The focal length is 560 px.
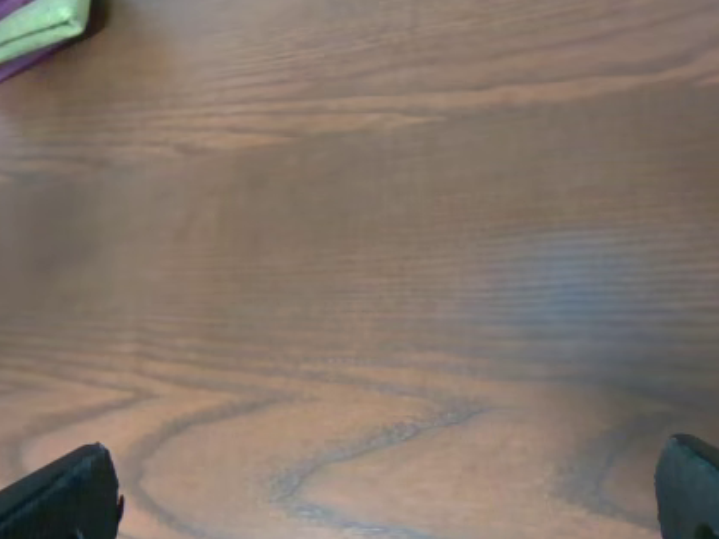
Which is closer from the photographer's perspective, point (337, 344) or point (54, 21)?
point (337, 344)

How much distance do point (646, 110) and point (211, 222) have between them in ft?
0.887

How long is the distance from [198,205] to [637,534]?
317mm

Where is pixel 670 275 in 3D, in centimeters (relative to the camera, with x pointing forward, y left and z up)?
(25.4, -14.5, -0.3)

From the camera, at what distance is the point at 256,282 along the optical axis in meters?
0.336

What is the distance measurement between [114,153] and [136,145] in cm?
2.1

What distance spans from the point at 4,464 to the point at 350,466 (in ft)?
0.740

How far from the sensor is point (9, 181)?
1.572ft

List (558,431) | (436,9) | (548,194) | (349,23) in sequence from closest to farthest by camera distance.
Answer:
1. (558,431)
2. (548,194)
3. (436,9)
4. (349,23)

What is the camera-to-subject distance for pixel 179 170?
0.409 metres

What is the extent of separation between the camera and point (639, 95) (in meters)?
0.305

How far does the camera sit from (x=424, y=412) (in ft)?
0.866

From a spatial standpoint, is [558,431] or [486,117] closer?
[558,431]

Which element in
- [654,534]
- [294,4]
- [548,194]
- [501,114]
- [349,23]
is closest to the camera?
[654,534]

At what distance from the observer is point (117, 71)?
0.503 meters

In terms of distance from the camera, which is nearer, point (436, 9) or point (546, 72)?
point (546, 72)

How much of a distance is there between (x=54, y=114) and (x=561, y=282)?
1.520ft

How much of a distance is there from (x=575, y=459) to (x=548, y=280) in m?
0.086

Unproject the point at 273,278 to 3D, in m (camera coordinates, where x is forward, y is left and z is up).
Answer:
(0.334, 0.051, -0.006)

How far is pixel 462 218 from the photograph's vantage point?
1.009ft

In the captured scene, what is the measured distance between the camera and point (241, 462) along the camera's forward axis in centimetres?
28.5

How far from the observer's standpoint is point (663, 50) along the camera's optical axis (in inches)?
12.33

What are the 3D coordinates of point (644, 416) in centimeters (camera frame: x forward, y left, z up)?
(23.1, -12.1, -6.2)
